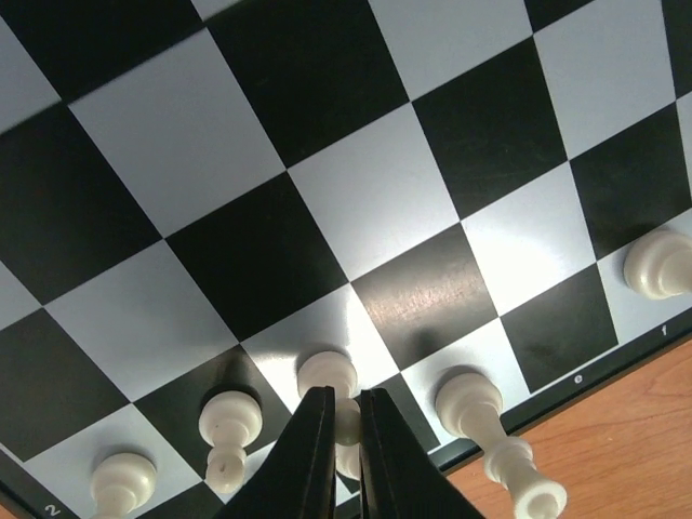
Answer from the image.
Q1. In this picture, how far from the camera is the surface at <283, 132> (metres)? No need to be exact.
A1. About 0.09 metres

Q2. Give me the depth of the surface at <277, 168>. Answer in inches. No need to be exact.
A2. About 4 inches

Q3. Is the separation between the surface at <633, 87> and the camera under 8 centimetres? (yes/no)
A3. No

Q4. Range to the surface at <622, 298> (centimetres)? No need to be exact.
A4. About 12 centimetres

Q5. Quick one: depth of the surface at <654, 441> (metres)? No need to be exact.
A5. About 0.17 metres

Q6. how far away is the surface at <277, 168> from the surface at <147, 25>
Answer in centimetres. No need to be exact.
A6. About 4 centimetres

